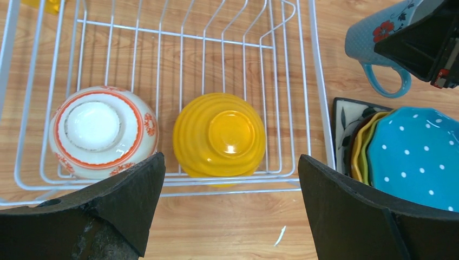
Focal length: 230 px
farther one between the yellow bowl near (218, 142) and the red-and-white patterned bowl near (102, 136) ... the yellow bowl
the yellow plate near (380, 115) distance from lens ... 37.2 cm
